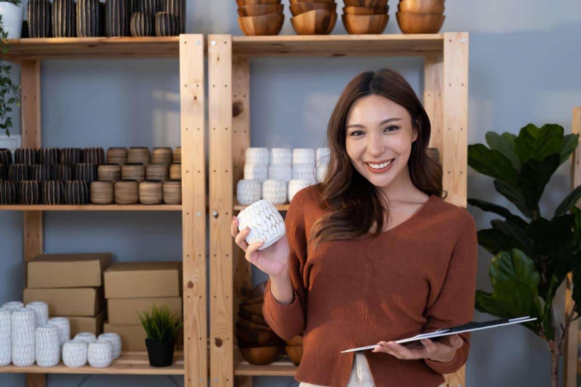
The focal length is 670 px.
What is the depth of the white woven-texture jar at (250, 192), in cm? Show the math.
Endpoints: (246, 179), (246, 205)
True span ≈ 9.7 cm
Span in the image = 205 - 179 = 26 px
Distance from the camera = focal length × true span / span in the image = 670 × 9.7 / 26 = 250.0 cm
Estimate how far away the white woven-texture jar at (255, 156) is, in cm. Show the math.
Endpoints: (245, 155), (269, 155)
True span ≈ 9.1 cm
Span in the image = 269 - 245 = 24 px
Distance from the camera = focal length × true span / span in the image = 670 × 9.1 / 24 = 254.0 cm
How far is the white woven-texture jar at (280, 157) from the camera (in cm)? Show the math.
Endpoints: (269, 156), (291, 156)
True span ≈ 8.4 cm
Span in the image = 291 - 269 = 22 px
Distance from the camera = focal length × true span / span in the image = 670 × 8.4 / 22 = 255.8 cm
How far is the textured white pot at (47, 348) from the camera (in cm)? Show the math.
Endpoints: (48, 324), (47, 367)
True span ≈ 16.1 cm
Span in the image = √((48 - 47)² + (367 - 324)²) = 43 px
Distance from the camera = focal length × true span / span in the image = 670 × 16.1 / 43 = 250.9 cm
